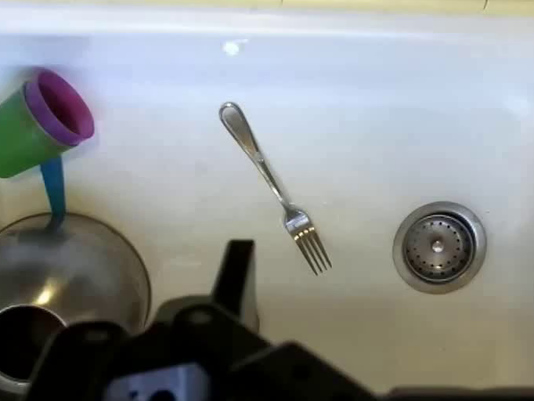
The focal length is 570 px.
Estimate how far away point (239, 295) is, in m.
0.126
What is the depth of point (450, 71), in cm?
62.7
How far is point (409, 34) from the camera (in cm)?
47.2
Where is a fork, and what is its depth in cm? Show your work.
Location: (264, 167)
Edge pixels: (223, 103), (326, 269)
Span in pixels = sqrt((326 - 223)^2 + (269 - 103)^2) = 195 px
True span: about 22.0 cm
Depth = focal length * true span / span in pixels = 570 * 22.0 / 195 = 64.3 cm
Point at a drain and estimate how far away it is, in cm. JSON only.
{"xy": [438, 248], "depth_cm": 67.5}
